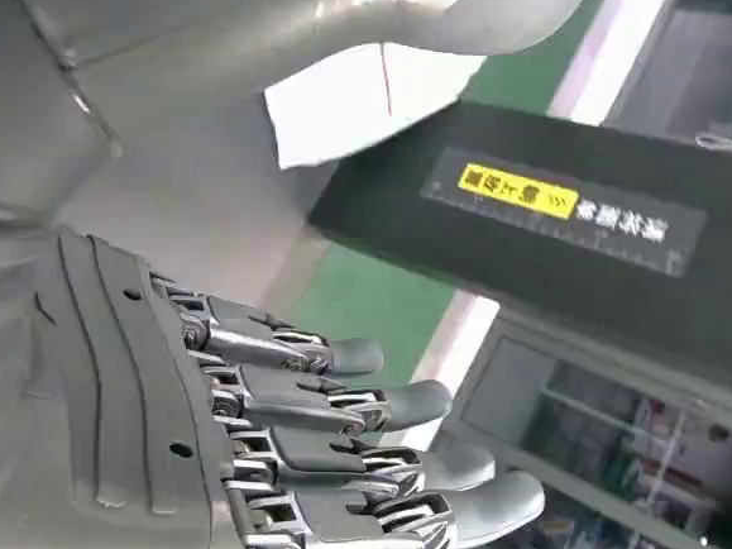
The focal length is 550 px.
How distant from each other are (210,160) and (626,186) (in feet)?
0.965

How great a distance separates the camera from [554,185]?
394 millimetres

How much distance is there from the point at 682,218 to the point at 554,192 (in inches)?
3.50

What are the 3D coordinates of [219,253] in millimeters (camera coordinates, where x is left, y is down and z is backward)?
(110, -16, -430)

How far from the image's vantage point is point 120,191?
35.8cm

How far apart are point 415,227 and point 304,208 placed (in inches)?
4.14

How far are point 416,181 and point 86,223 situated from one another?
0.240 metres

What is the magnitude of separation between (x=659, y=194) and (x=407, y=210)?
189 mm

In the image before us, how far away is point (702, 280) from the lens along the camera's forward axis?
32.2cm

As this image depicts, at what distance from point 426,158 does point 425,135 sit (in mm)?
24

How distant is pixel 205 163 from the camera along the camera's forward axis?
1.300ft

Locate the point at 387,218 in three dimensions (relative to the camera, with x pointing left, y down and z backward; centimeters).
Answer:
(-1.9, -4.6, -45.3)

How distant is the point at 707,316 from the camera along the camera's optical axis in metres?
0.313

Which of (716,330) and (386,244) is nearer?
(716,330)

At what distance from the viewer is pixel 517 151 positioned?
0.419 meters

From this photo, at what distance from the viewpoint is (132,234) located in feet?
1.224

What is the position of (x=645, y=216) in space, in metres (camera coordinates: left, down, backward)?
(-0.190, -0.039, -0.354)

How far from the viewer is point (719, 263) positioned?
32.0 centimetres

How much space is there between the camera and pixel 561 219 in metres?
0.381
